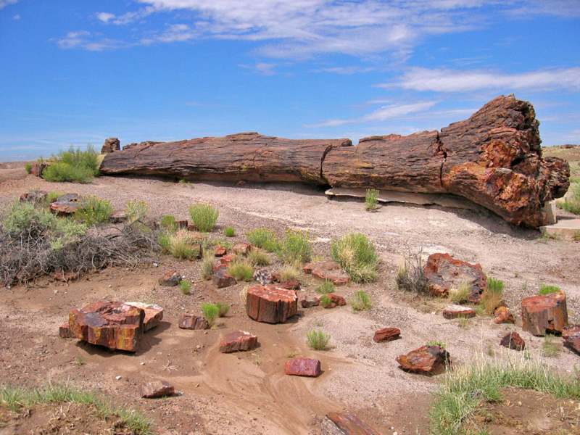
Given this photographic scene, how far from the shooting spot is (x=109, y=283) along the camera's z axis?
6.55m

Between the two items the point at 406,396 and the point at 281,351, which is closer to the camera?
the point at 406,396

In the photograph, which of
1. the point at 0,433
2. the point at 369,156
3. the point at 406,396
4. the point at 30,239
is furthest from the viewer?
the point at 369,156

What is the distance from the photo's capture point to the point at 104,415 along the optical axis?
3086 millimetres

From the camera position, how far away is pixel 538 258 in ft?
29.2

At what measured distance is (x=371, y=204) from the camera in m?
12.1

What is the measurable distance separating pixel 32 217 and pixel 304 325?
16.3 ft

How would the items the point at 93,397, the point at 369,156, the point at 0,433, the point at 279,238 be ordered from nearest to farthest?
the point at 0,433 < the point at 93,397 < the point at 279,238 < the point at 369,156

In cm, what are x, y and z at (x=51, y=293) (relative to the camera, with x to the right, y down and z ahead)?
(-329, 106, 614)

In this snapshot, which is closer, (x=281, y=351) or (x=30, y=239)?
(x=281, y=351)

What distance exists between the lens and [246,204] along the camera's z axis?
13125mm

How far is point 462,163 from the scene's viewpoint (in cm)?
1064

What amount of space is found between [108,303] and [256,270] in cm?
273

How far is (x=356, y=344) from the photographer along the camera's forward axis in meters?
5.24

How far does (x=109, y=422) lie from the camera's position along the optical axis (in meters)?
3.06

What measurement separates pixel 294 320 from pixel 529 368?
114 inches

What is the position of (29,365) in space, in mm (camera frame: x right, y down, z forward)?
(-2518, 1432, 4297)

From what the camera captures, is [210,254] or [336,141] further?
[336,141]

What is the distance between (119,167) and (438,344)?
14279 millimetres

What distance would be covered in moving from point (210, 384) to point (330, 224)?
7.20 meters

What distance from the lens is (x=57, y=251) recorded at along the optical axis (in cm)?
670

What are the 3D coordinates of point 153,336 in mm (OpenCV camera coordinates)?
(-1560, 1362, 5078)

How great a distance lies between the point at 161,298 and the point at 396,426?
12.4 ft
